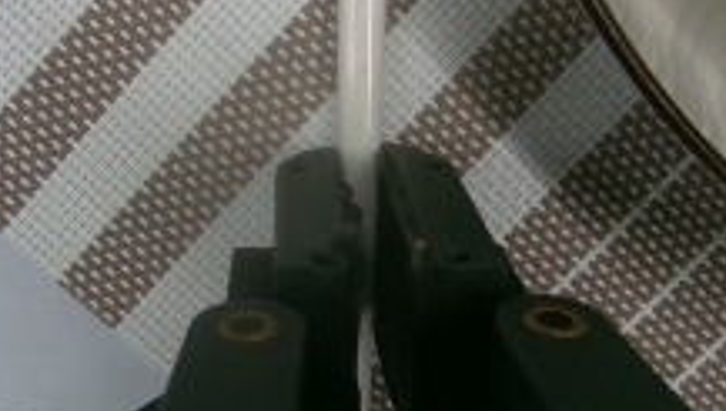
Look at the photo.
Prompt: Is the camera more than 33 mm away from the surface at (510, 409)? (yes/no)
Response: yes

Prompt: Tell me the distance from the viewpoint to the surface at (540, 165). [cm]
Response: around 11.1 cm

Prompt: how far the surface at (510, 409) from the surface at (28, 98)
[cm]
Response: around 7.8 cm

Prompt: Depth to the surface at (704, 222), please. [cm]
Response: around 11.6 cm

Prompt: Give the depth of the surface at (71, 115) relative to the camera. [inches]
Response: around 4.0 in

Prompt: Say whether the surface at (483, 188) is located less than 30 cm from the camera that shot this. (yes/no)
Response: yes

